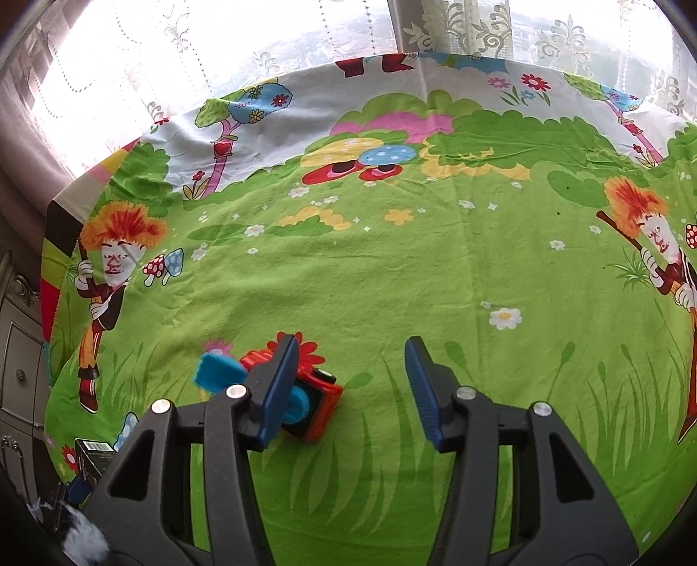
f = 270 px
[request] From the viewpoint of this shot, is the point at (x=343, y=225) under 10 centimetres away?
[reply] nope
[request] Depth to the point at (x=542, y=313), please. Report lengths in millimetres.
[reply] Estimated at 129 millimetres.
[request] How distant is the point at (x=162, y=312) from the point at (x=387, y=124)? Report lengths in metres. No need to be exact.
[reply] It's about 0.31 metres.
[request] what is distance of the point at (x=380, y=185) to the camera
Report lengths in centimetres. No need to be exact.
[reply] 22 centimetres.
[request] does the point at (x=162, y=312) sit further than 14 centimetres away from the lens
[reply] yep
